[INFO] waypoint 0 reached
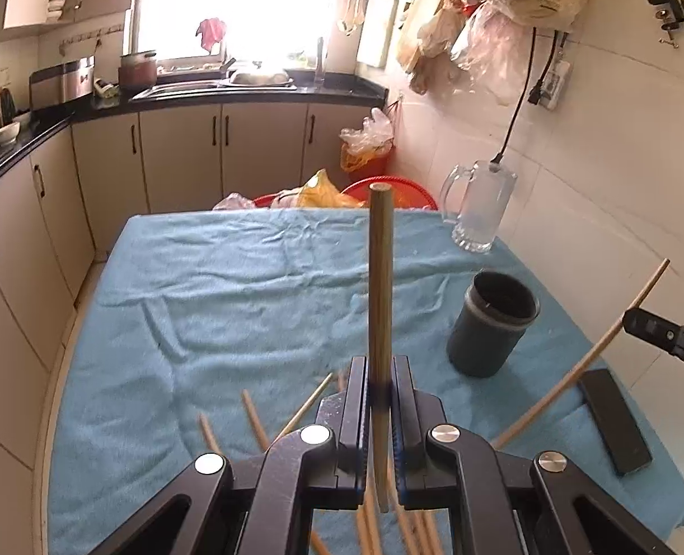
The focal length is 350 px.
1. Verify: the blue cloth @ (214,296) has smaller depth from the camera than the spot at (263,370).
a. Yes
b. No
b. No
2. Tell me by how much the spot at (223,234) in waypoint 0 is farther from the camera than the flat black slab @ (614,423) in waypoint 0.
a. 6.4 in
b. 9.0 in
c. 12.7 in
b. 9.0 in
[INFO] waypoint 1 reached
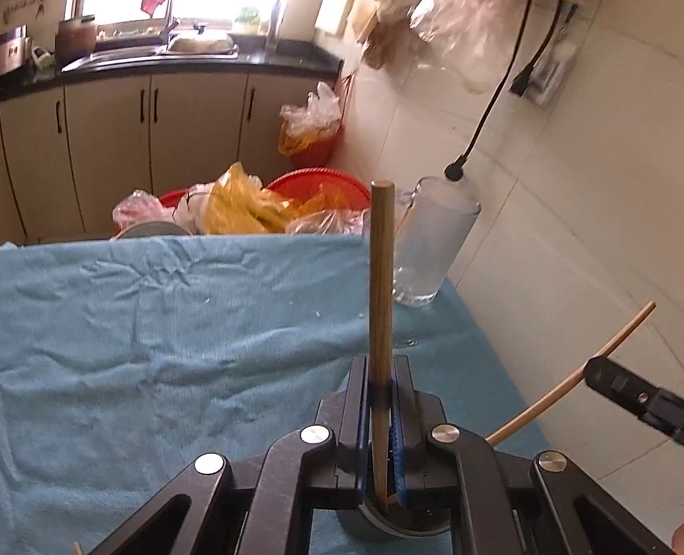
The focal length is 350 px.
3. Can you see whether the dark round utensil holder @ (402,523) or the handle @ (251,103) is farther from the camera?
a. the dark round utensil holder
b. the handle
b. the handle
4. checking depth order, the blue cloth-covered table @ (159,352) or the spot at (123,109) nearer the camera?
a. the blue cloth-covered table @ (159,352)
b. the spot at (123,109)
a. the blue cloth-covered table @ (159,352)
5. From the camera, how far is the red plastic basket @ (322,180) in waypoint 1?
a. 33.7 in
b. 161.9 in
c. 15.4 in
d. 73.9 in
a. 33.7 in
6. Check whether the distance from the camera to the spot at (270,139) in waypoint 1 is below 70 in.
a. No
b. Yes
b. Yes
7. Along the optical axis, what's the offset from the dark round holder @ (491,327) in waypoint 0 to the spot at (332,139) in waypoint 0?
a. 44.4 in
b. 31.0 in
a. 44.4 in
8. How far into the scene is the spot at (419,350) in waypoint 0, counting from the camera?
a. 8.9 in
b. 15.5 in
b. 15.5 in
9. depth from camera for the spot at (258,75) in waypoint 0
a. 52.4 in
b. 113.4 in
a. 52.4 in
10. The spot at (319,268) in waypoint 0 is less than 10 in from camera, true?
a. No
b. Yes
a. No
